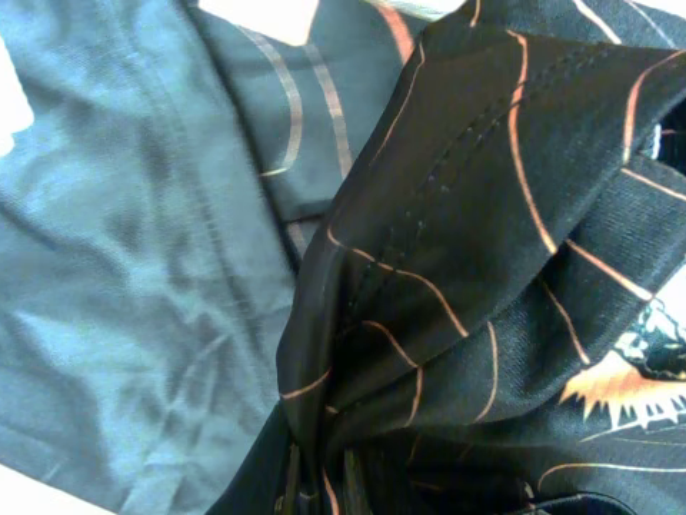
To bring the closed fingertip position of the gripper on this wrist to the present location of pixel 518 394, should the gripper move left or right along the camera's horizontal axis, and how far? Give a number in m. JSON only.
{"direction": "right", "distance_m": 0.034}

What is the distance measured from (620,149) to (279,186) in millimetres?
75

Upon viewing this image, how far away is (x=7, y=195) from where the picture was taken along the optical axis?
120 millimetres

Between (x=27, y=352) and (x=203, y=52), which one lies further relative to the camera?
(x=27, y=352)

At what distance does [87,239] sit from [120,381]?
45mm

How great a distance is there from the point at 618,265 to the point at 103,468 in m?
0.16

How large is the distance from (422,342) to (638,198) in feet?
0.13

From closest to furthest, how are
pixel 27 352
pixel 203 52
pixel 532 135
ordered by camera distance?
1. pixel 532 135
2. pixel 203 52
3. pixel 27 352

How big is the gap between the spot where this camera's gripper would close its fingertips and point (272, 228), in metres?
0.05

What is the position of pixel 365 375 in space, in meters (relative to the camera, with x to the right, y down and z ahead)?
(0.004, 0.020, 0.080)

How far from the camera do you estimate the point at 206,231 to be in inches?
4.74

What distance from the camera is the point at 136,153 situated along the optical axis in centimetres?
11.6

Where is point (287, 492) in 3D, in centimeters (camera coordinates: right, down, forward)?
(-0.8, 3.5, 6.9)

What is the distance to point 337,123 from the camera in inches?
4.39

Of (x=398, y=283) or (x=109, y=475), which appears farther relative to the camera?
(x=109, y=475)

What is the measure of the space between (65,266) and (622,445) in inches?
5.85

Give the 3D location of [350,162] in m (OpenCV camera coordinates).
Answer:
(0.002, -0.023, 0.114)

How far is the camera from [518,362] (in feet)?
0.26

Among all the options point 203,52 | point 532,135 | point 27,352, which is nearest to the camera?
point 532,135

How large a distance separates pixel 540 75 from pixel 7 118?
0.12 m

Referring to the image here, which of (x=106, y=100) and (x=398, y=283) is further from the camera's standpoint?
(x=106, y=100)

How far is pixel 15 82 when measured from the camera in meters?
0.11

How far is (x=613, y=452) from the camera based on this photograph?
10.9cm

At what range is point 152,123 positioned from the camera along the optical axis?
11.4 centimetres

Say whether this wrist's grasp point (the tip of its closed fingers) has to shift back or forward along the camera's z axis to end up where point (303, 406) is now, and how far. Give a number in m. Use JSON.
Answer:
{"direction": "back", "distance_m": 0.017}

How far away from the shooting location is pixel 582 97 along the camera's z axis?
2.64 inches

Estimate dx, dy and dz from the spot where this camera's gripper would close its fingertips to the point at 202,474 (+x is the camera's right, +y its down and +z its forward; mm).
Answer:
(-40, 35, 51)
